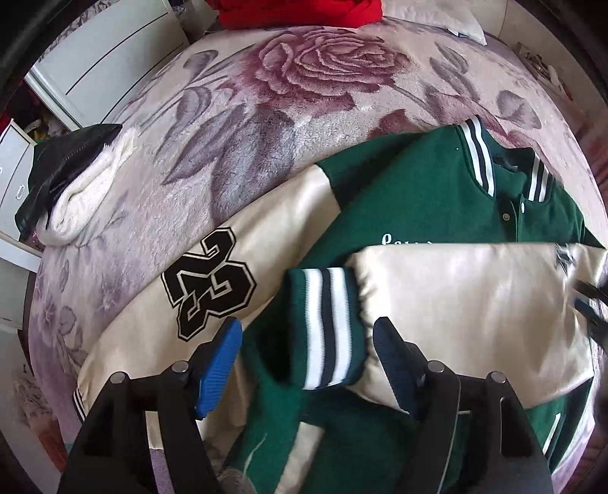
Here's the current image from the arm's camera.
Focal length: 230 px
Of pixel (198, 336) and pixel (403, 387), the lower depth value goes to pixel (403, 387).
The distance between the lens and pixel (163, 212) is 292 mm.
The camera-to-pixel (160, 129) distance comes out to 355 mm.
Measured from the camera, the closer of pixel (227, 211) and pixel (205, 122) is pixel (227, 211).
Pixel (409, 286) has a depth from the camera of 169 mm.
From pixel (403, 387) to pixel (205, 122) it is 447 mm.
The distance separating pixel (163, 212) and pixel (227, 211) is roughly 112 mm.
